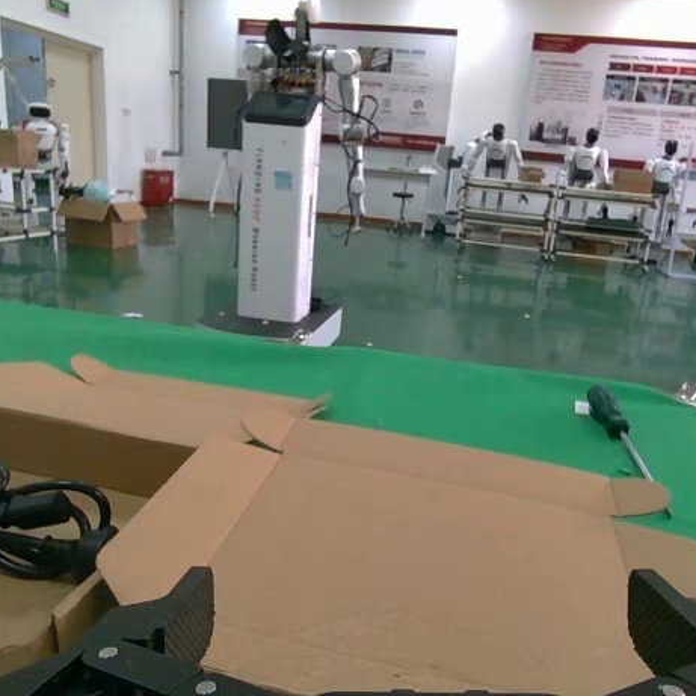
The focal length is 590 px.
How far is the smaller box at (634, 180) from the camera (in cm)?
594.4
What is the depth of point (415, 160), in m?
6.65
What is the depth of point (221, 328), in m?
2.48
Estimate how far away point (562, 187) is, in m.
6.07
